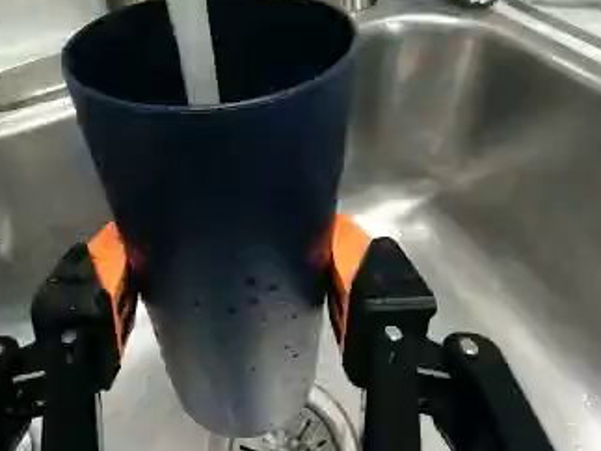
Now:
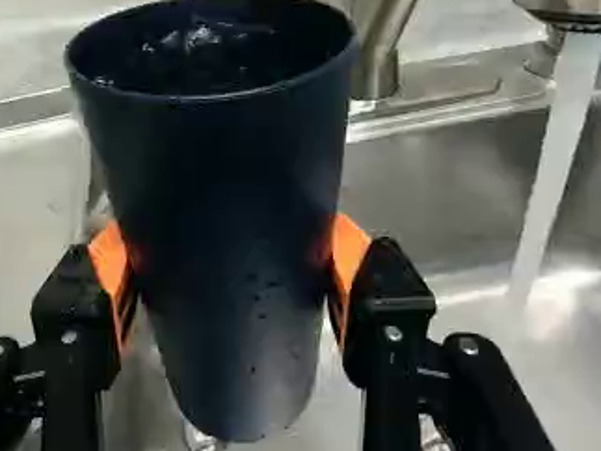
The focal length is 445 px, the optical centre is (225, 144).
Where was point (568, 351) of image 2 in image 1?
hidden
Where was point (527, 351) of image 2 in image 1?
hidden
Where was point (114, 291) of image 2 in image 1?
on the gripper
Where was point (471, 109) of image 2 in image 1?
hidden
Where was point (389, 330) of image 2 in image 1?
on the gripper
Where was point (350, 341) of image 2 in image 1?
on the gripper
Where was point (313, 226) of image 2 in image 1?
on the gripper
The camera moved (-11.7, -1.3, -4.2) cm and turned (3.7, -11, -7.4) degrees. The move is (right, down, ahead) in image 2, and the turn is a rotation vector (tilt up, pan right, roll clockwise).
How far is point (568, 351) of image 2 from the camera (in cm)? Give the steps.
In image 1: hidden, so can't triangulate
Estimated depth ≈ 40.2 cm
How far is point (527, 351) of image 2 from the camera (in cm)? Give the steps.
In image 1: hidden, so can't triangulate
Estimated depth ≈ 40.6 cm
